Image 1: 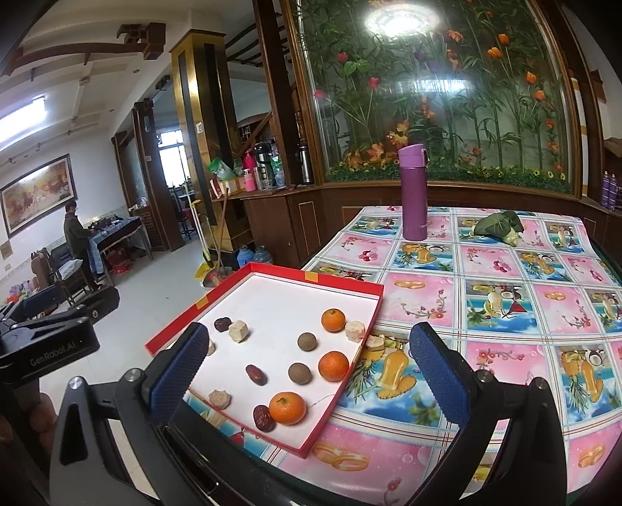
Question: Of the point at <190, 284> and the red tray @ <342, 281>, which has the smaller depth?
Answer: The red tray @ <342, 281>.

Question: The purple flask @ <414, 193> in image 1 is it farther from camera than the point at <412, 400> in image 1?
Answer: Yes.

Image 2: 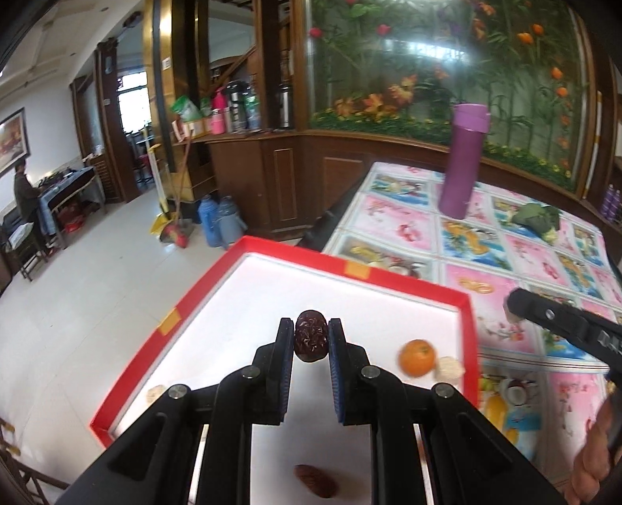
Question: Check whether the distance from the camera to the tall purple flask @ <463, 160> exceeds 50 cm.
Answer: No.

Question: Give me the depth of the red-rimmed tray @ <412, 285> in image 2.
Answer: 23.3 cm.

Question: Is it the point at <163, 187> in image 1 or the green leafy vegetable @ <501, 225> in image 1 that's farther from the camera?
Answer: The point at <163, 187> in image 1.

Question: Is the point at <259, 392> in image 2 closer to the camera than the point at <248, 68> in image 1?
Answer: Yes.

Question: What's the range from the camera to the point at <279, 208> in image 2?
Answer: 157.3 cm.

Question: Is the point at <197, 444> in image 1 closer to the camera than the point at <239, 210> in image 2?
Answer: Yes.

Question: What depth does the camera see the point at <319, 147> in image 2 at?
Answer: 132.8 cm.

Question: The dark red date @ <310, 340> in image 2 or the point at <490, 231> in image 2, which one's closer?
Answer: The dark red date @ <310, 340> in image 2.

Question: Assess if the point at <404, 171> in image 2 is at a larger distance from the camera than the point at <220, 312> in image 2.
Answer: Yes.

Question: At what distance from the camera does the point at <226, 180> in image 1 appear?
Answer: 188.4 cm.

